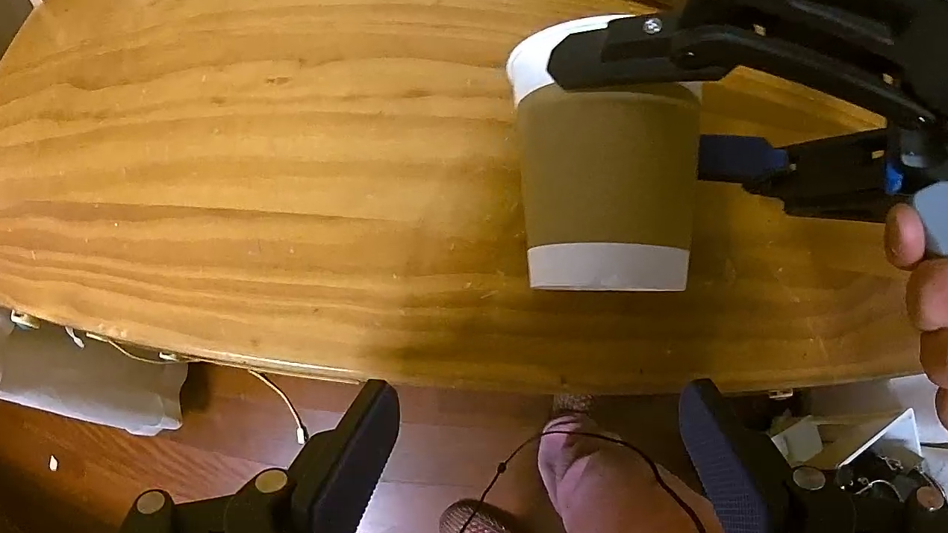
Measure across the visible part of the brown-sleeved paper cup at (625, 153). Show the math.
True size ≈ 5.3 cm
Opposite edges: (520, 153), (696, 153)
Size in pixels = 696 - 520 = 176 px
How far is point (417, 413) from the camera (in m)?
0.818
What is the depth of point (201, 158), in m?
0.163
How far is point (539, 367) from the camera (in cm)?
16.8
